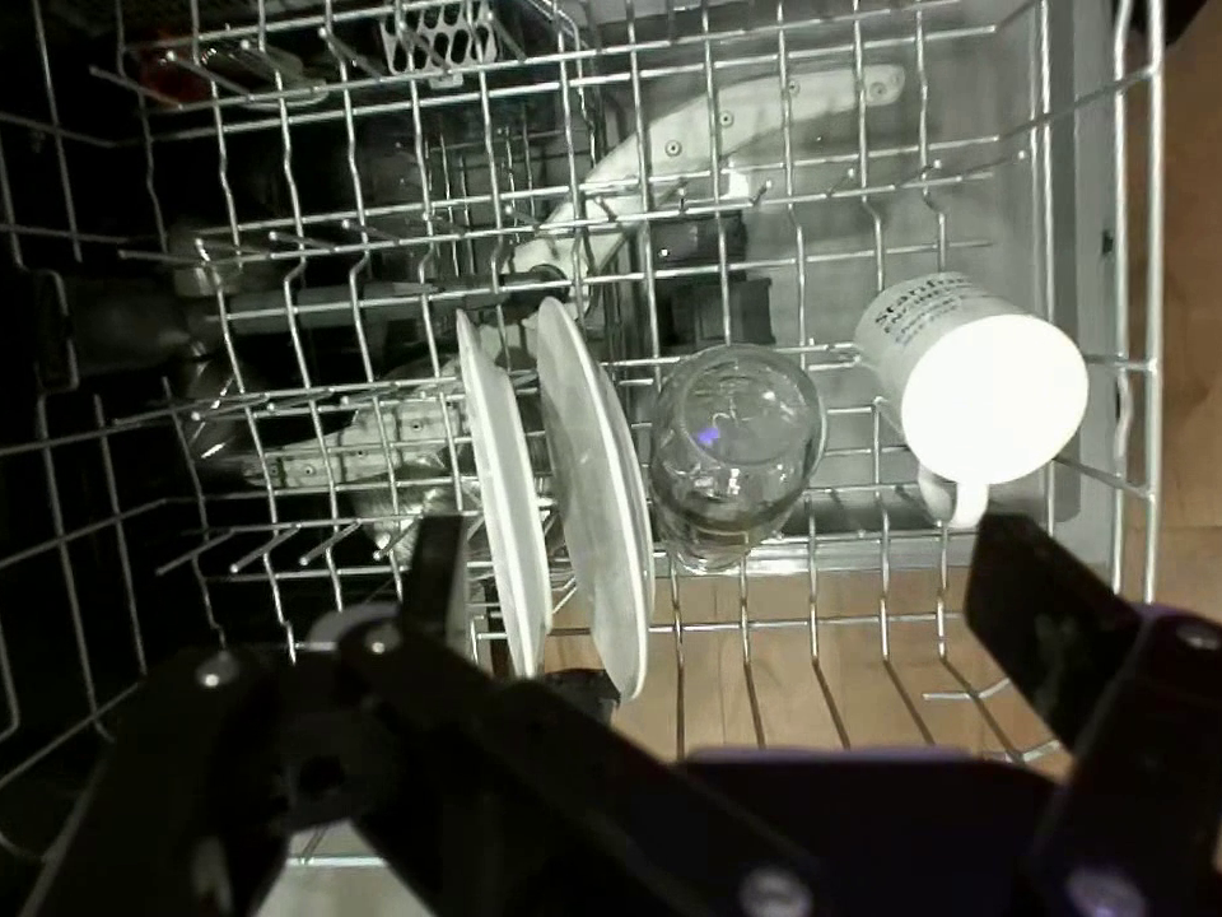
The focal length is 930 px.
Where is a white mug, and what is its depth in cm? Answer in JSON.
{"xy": [984, 394], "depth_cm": 41.9}
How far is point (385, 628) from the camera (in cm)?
11.7
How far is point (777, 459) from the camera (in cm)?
39.5
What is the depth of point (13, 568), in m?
0.479
